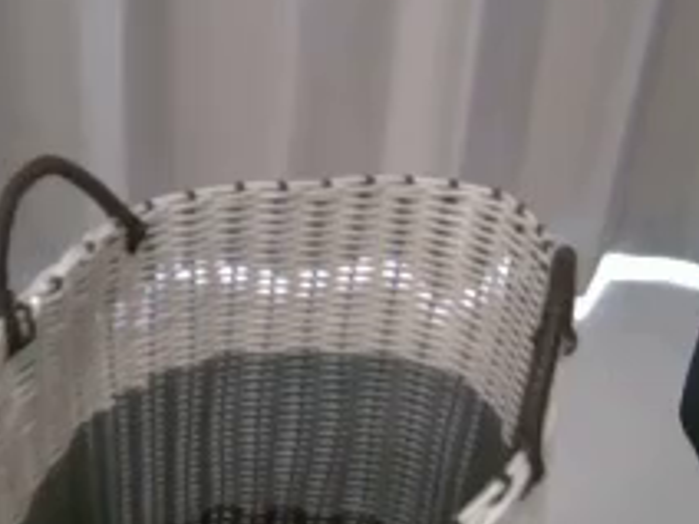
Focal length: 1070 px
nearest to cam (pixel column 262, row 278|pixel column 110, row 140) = pixel column 262, row 278
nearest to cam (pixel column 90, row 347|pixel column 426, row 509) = pixel column 90, row 347
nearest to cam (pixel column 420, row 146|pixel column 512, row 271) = pixel column 512, row 271
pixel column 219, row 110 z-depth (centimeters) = 133.3
